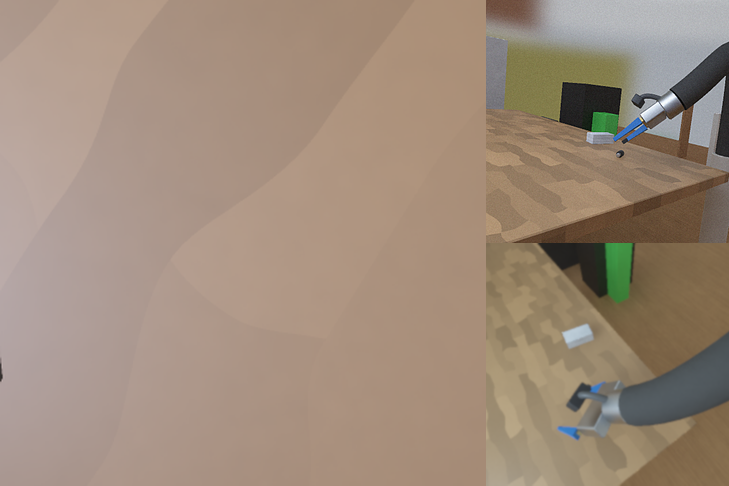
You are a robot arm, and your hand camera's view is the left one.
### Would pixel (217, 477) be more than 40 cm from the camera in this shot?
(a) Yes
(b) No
b

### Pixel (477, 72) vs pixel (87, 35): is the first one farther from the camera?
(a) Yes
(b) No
b

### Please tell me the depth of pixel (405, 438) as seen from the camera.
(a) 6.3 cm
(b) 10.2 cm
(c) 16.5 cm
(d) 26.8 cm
c

